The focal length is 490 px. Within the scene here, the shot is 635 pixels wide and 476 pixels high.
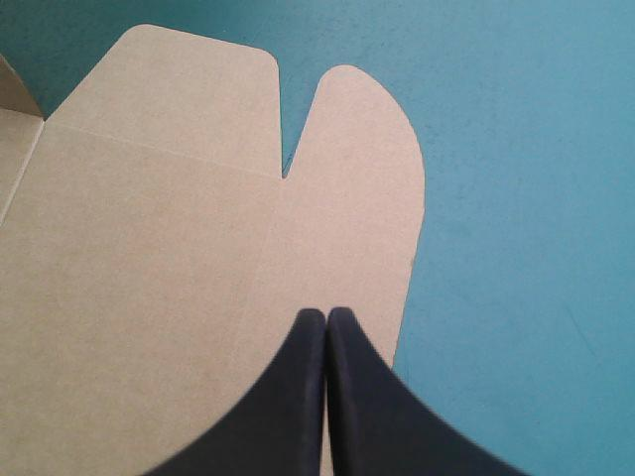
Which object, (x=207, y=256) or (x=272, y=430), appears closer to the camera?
(x=272, y=430)

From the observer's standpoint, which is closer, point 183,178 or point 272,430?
point 272,430

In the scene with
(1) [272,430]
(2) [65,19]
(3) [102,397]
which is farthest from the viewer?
(2) [65,19]

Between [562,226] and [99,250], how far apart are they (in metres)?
0.315

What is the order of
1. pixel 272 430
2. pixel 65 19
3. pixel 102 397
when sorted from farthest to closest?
pixel 65 19 → pixel 102 397 → pixel 272 430

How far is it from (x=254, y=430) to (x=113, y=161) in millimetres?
322

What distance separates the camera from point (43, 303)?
1.069ft

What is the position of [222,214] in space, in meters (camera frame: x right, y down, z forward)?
(-0.065, 0.000, 0.342)

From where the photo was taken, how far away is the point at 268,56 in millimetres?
376

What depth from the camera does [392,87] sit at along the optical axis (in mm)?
368

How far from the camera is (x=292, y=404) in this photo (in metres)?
0.078

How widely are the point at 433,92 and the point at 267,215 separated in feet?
0.505

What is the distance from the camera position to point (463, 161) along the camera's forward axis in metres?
0.351

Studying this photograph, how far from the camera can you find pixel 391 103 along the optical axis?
1.194 feet

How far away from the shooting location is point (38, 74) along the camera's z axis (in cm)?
37.3

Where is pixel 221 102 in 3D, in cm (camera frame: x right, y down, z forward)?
(-7.0, -8.4, 36.5)

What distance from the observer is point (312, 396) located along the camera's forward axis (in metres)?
0.081

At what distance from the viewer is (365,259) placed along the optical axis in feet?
1.089

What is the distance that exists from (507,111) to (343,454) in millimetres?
338

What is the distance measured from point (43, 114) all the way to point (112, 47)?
7.2 cm

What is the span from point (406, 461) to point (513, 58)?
37.3 centimetres

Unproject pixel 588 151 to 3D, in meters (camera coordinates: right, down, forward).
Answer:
(0.194, -0.045, 0.353)

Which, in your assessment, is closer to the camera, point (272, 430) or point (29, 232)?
point (272, 430)
